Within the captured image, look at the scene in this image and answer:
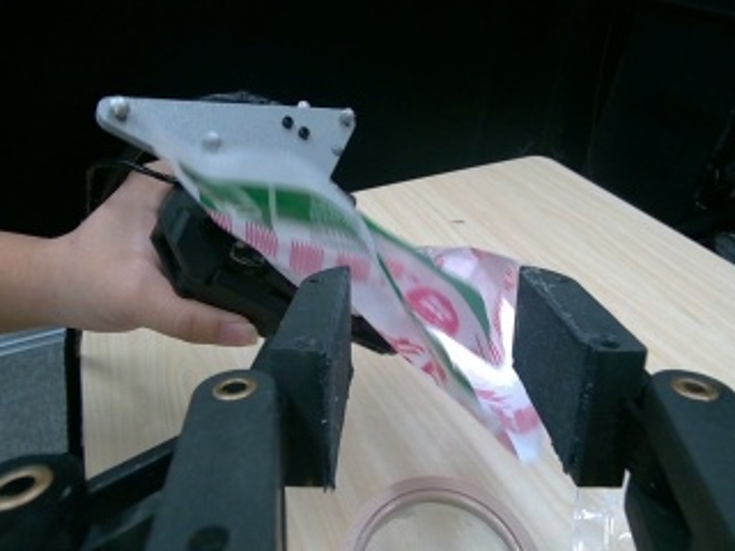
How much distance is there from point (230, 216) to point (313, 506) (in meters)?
0.205

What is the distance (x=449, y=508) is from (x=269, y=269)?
5.08 inches

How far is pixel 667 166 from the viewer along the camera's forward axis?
4.777 feet

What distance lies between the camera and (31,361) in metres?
1.193

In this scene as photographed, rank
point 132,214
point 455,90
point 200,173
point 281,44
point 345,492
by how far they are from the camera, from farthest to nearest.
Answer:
point 455,90 → point 281,44 → point 345,492 → point 132,214 → point 200,173

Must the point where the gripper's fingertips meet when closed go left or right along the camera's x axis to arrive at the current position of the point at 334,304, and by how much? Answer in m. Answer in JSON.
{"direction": "left", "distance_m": 0.020}

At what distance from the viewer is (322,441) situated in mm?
73

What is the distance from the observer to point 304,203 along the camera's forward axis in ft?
0.566

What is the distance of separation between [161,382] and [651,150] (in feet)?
5.087

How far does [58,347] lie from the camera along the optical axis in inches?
48.37

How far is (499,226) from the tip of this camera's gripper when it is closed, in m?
0.462

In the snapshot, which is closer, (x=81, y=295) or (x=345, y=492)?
(x=81, y=295)

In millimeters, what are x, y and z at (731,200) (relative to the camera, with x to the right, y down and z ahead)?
(1265, -260, 1663)

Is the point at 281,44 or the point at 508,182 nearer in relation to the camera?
the point at 508,182

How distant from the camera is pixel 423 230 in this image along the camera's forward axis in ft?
1.779

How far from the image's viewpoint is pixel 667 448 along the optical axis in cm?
5.9

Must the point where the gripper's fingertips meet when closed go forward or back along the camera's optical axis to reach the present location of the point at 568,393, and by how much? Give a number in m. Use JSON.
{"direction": "back", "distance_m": 0.035}

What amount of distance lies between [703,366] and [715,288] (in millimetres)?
122

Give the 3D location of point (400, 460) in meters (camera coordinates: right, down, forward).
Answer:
(0.022, 0.120, 0.322)

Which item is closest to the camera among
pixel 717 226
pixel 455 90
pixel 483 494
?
pixel 483 494

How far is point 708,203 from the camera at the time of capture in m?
1.635

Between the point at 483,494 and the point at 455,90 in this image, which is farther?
the point at 455,90

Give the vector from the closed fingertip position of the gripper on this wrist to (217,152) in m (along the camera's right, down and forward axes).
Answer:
(-0.063, -0.046, 0.051)

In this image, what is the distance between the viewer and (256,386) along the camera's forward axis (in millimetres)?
68

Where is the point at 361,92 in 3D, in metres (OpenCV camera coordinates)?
(-0.013, -0.446, 1.219)
